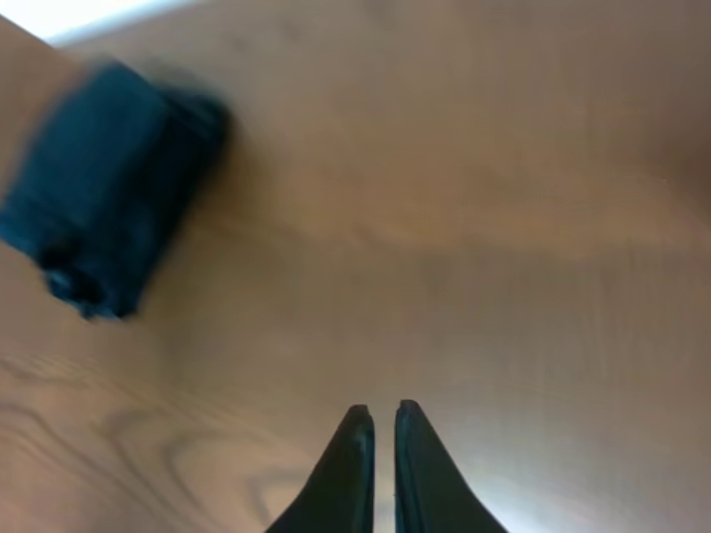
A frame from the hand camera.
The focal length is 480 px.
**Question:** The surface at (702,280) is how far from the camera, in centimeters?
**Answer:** 26.8 cm

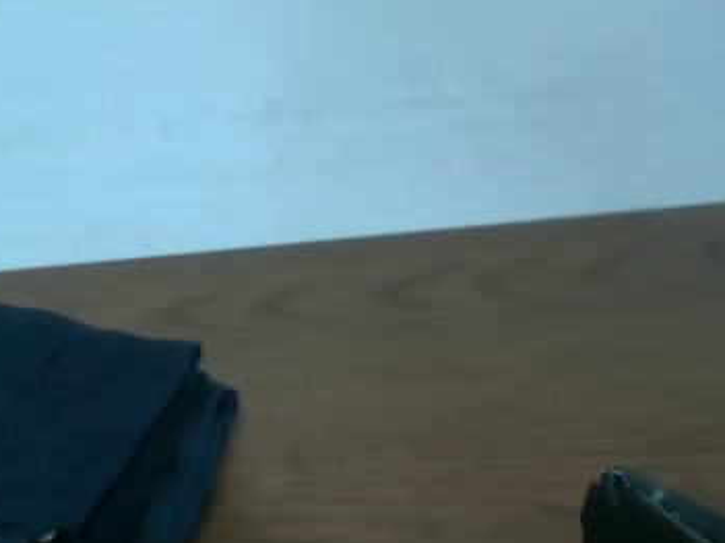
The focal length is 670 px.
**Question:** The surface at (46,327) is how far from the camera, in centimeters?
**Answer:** 45.0 cm

